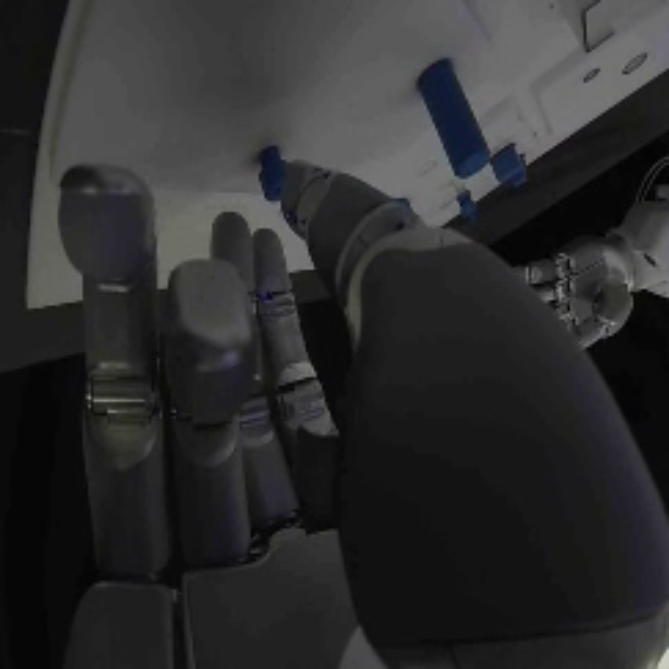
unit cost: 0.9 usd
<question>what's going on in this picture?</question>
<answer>a grey robot hand is reaching over a pale surface with some blue cylindrical pieces on it, and another robot hand is visible off to the right.</answer>
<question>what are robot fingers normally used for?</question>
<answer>gripping and handling things</answer>
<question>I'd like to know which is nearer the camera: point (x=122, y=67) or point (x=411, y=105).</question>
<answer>point (x=122, y=67)</answer>
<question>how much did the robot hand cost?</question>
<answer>can't tell from the photo</answer>
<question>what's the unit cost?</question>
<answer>0.9 usd</answer>
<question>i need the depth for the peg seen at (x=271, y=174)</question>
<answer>approx. 12.9 cm</answer>
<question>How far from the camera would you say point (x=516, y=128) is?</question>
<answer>approx. 22.9 cm</answer>
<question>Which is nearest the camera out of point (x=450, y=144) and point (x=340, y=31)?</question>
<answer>point (x=340, y=31)</answer>
